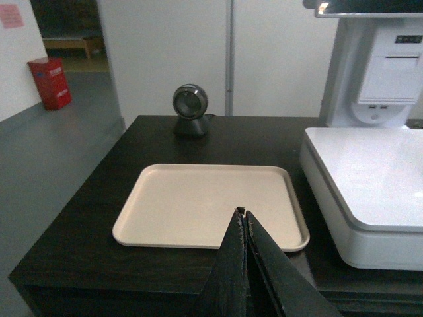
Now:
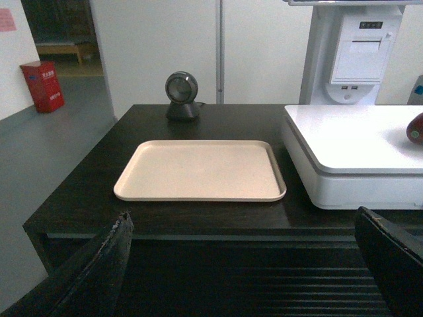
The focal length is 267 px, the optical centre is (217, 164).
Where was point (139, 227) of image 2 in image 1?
[140, 283]
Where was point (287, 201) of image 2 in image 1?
[310, 251]
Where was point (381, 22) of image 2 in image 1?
[420, 36]
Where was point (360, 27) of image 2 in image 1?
[396, 41]
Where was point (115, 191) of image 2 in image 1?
[114, 233]
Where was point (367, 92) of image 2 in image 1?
[398, 111]
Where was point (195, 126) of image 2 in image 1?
[205, 143]
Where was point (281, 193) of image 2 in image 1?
[303, 241]
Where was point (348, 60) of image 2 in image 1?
[379, 78]
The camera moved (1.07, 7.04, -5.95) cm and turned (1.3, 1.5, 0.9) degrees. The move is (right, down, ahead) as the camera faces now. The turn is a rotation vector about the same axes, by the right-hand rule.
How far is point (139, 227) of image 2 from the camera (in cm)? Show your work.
In image 1: (140, 283)
Lens distortion: small
Corrected for the turn = (140, 283) rotated by (-1.3, -1.5, -0.9) degrees = (133, 293)
Disparity in y = 293 - 227 = 66 px
Pixels from centre = 293 - 164 = 129 px
Depth = (focal length × move down - pixels from centre × move ahead) / disparity = (267 × 7.04 - 129 × (-5.95)) / 66 = (1879.68 - (-767.55)) / 66 = 2647.23 / 66 = 40.1 cm
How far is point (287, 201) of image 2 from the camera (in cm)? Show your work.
In image 1: (310, 251)
Lens distortion: small
Corrected for the turn = (310, 251) rotated by (-1.3, -1.5, -0.9) degrees = (304, 256)
Disparity in y = 256 - 201 = 55 px
Pixels from centre = 256 - 164 = 92 px
Depth = (focal length × move down - pixels from centre × move ahead) / disparity = (267 × 7.04 - 92 × (-5.95)) / 55 = (1879.68 - (-547.4)) / 55 = 2427.08 / 55 = 44.1 cm
